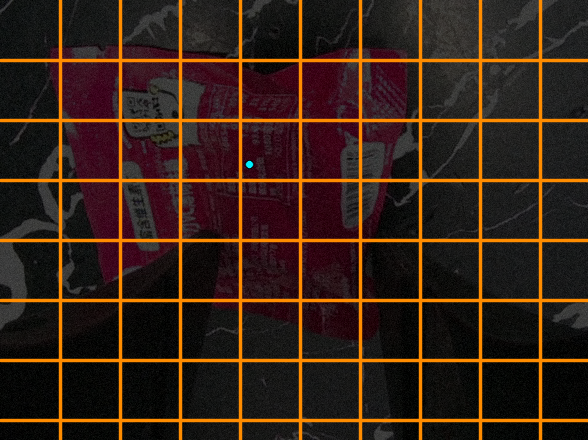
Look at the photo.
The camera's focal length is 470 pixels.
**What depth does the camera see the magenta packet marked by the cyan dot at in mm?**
126 mm

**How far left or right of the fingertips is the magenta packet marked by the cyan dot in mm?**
11 mm to the left

